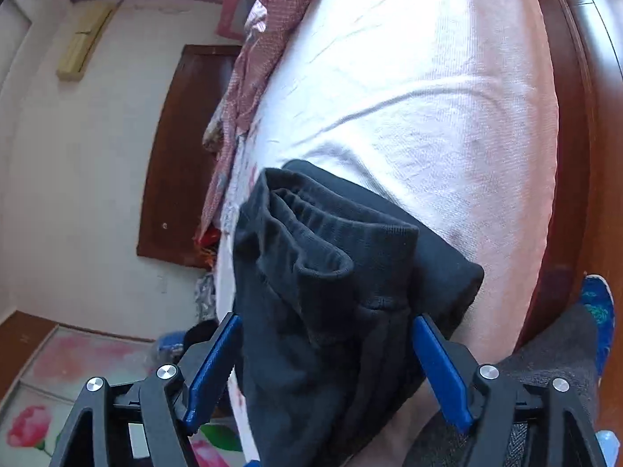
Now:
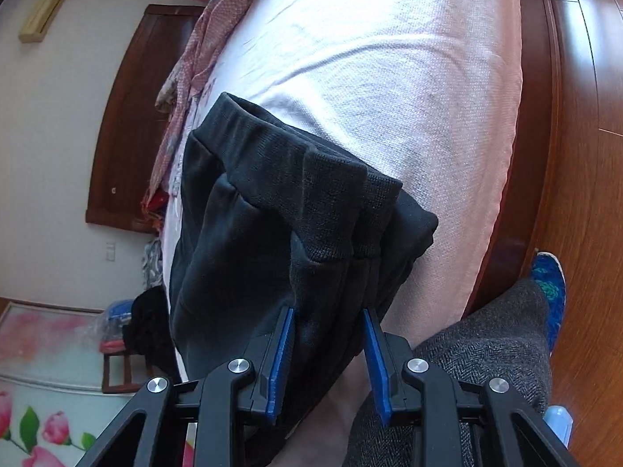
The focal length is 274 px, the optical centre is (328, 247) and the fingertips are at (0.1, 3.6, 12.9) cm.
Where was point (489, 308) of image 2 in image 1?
[540, 338]
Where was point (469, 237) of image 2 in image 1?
[517, 278]
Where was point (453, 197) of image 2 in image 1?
[501, 241]
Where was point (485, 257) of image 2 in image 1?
[534, 292]
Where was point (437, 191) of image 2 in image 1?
[486, 237]
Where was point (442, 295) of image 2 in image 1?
[492, 335]
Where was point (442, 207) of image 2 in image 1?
[490, 252]
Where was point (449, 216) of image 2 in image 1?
[497, 260]
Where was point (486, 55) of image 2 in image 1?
[522, 90]
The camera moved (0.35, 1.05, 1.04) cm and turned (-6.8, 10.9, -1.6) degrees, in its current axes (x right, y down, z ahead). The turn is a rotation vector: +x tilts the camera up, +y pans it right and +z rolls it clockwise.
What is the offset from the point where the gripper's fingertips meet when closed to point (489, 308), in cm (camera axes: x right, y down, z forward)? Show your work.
In image 1: (540, 338)
Lens distortion: too large to triangulate
Depth by eye ≈ 23.5 cm
Right of the camera ≈ 16.1 cm
Down from the camera ≈ 6.1 cm
Offset = (right, down, depth) − fingertips = (16.1, 6.1, 23.5) − (0.1, 3.6, 12.9) = (16.0, 2.5, 10.6) cm
Between the fingers? no
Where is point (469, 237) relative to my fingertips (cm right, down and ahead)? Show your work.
In image 1: (517, 278)
Lens distortion: too large to triangulate
Depth by eye ≈ 17.0 cm
Right of the camera ≈ 9.7 cm
Down from the camera ≈ -0.6 cm
Offset = (right, down, depth) − fingertips = (9.7, -0.6, 17.0) − (0.1, 3.6, 12.9) = (9.6, -4.2, 4.1) cm
Between the fingers? no
